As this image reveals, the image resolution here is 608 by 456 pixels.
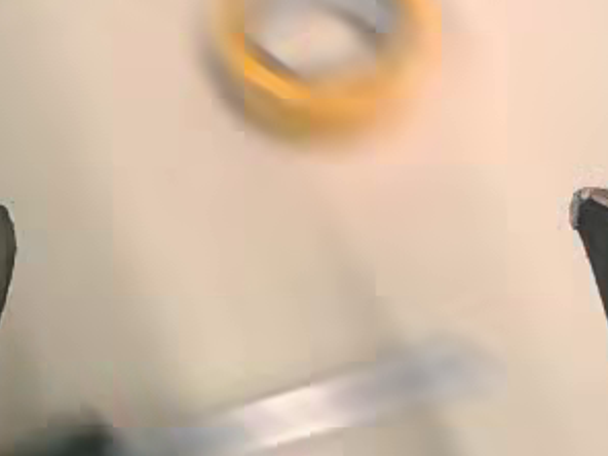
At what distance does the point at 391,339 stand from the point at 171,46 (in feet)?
0.270

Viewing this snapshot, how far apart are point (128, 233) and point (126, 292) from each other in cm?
1.3

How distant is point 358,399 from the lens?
154mm

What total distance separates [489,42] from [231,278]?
0.261 feet

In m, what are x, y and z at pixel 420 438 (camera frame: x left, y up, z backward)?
(-0.020, -0.037, -0.151)

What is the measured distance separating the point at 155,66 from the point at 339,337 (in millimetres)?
74

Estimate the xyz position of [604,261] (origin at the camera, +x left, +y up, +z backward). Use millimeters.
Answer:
(-35, -4, -97)

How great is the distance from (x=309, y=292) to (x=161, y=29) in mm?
72

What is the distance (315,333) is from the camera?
0.523 feet

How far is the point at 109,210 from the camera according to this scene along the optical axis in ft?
0.553

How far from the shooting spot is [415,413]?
152 mm

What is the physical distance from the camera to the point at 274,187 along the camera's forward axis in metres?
0.171

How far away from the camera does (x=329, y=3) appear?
0.186 meters

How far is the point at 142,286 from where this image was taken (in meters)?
0.162

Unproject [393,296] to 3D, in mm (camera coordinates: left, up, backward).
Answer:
(-17, -13, -162)

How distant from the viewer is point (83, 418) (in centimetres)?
15.1

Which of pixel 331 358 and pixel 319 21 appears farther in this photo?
pixel 319 21

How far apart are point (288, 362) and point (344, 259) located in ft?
0.077

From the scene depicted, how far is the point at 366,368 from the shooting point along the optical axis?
0.513 feet
